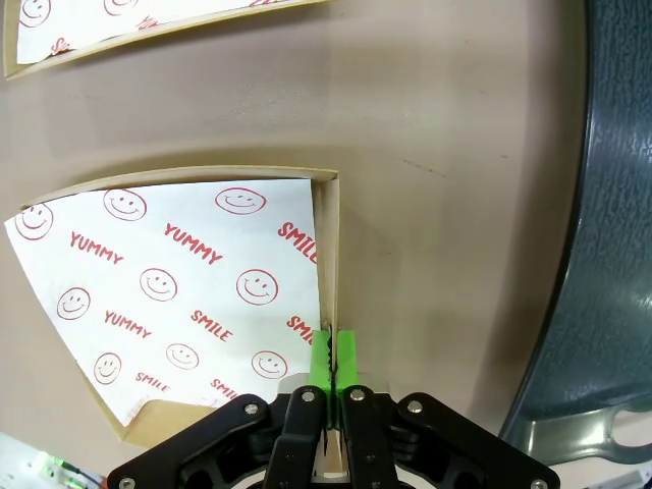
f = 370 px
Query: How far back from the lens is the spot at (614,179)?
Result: 11.8 centimetres or so.
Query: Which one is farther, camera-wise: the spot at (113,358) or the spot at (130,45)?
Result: Looks like the spot at (113,358).
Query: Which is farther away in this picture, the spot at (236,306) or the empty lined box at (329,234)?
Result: That would be the spot at (236,306).
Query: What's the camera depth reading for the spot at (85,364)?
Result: Estimated at 14.5 centimetres.
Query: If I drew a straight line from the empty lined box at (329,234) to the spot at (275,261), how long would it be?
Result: Around 2.5 centimetres, point to point.
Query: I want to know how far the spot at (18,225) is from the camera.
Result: Around 10.7 centimetres.
